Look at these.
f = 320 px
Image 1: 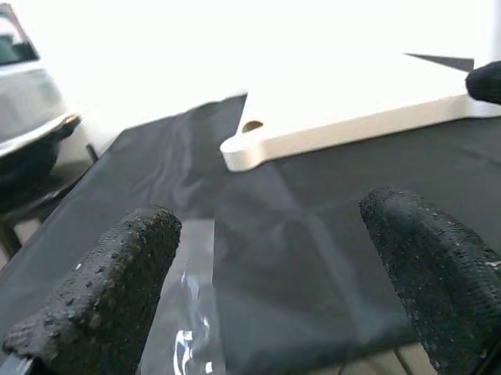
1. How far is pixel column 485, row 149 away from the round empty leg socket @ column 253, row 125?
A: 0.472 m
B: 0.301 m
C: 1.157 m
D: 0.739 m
B
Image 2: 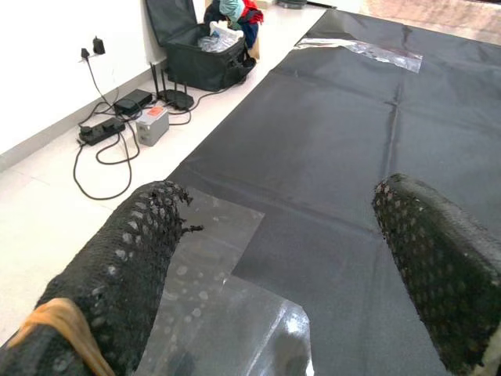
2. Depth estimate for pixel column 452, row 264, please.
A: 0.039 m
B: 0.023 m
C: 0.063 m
C
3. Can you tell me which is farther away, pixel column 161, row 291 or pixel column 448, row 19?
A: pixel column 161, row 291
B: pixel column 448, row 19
B
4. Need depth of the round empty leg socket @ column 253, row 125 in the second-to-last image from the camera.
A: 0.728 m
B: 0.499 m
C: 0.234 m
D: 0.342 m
B
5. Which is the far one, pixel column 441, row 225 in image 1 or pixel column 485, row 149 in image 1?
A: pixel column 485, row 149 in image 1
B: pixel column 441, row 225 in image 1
A
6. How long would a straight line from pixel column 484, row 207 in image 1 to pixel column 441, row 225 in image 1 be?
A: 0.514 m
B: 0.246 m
B
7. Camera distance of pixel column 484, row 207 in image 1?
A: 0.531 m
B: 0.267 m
B
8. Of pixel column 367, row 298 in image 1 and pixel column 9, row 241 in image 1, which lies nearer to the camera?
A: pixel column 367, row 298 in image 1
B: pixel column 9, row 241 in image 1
A
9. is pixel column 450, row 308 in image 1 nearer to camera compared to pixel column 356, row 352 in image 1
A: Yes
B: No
A
